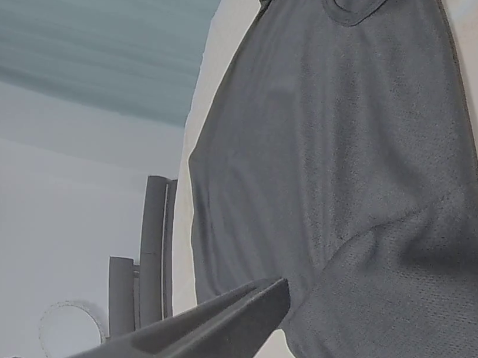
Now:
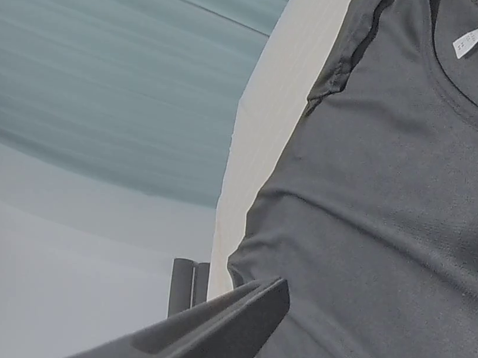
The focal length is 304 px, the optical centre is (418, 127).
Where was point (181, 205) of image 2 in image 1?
[155, 124]
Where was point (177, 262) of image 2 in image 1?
[151, 180]
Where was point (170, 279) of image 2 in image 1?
[144, 197]
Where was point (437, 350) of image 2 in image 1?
[298, 207]
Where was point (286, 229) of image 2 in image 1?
[231, 131]
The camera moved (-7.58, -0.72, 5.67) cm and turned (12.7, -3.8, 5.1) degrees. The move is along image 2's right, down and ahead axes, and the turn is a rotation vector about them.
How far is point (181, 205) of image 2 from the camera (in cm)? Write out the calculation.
Same point in image 1: (155, 124)
Lens distortion: too large to triangulate
Estimated depth: about 208.2 cm
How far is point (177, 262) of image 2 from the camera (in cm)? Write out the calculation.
Same point in image 1: (151, 180)
Lens distortion: too large to triangulate
Estimated depth: about 167.9 cm
